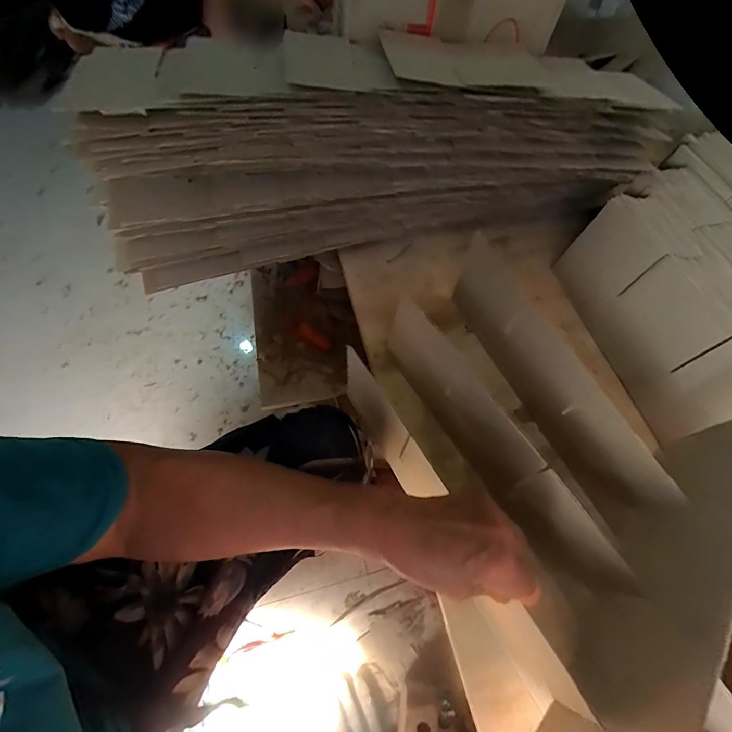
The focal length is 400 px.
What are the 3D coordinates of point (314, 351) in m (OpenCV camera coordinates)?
(-0.084, -0.024, 0.660)

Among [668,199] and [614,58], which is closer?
[668,199]

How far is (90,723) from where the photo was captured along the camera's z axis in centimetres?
27.4

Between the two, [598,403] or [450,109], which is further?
[450,109]

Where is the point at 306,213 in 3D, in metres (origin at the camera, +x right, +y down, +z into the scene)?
(-0.079, -0.201, 0.530)

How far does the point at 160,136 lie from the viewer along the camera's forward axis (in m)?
0.442

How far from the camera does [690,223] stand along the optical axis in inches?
19.57

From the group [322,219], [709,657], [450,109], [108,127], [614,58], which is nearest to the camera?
[709,657]

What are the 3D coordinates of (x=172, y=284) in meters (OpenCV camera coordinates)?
(-0.254, -0.108, 0.528)

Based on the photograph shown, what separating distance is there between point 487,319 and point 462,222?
179mm

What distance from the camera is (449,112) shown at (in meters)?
0.472

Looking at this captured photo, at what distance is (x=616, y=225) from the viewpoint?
0.516 metres

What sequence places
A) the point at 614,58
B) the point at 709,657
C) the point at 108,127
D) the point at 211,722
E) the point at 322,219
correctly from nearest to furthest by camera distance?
the point at 709,657, the point at 108,127, the point at 322,219, the point at 211,722, the point at 614,58

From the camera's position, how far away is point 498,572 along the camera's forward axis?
0.252 meters

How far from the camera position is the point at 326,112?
0.450 m

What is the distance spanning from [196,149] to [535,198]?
0.474m

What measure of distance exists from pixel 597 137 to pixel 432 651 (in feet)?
2.625

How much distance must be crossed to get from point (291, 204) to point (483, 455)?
1.265 ft

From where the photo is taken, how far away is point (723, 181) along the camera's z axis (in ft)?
1.773

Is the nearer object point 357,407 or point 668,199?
point 357,407

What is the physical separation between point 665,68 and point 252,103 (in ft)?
2.691

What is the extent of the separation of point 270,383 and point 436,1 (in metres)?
0.539

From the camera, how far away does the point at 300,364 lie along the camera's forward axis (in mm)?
661
